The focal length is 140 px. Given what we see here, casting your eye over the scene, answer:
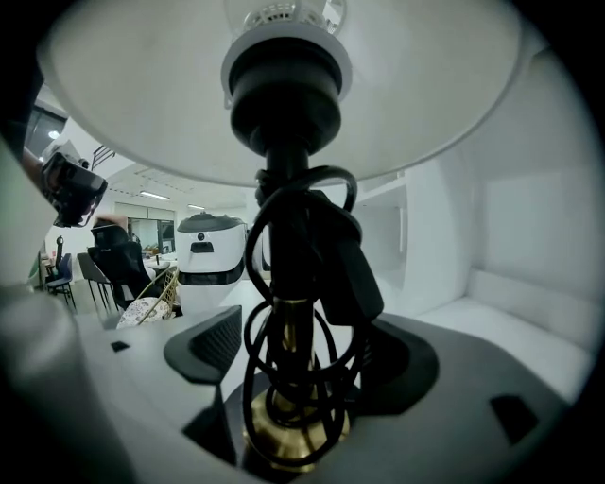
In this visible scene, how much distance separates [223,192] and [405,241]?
15.903 feet

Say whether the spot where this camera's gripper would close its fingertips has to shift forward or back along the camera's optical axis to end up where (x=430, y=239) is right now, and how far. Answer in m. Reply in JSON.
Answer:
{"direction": "forward", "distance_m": 0.087}

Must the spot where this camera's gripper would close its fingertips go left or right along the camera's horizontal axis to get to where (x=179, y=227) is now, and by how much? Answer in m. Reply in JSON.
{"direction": "left", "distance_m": 0.888}

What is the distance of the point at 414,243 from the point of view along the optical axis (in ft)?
0.640

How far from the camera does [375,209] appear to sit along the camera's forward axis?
0.455m

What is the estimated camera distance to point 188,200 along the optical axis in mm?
4432

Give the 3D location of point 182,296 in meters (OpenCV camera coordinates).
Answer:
(-0.885, 0.420, 0.859)

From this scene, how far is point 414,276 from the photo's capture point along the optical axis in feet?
0.663

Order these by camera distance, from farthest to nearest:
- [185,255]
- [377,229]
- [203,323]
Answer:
[185,255] > [377,229] > [203,323]

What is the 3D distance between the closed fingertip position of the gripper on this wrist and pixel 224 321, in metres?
0.050

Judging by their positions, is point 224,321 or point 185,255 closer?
point 224,321

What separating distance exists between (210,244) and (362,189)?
970mm

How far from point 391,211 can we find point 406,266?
0.335m

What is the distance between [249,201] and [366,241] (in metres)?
1.575

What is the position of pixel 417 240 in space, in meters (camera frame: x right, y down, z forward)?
(0.189, 0.000, 0.193)

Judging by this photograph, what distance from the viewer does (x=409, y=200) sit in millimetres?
192

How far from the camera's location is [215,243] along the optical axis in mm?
907

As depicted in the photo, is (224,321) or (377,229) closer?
(224,321)

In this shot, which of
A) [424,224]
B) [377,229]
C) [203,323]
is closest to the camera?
[203,323]

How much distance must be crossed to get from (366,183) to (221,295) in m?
1.091

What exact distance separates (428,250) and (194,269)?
120.1 centimetres

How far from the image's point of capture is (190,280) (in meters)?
0.870

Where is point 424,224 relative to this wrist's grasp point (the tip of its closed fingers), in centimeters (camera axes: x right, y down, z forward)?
(21.1, -8.0, 8.3)

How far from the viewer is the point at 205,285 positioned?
2.935 ft

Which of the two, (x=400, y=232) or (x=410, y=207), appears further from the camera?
(x=400, y=232)

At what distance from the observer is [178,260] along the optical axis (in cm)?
84.6

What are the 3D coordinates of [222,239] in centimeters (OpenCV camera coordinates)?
(-54.4, -0.8, 93.1)
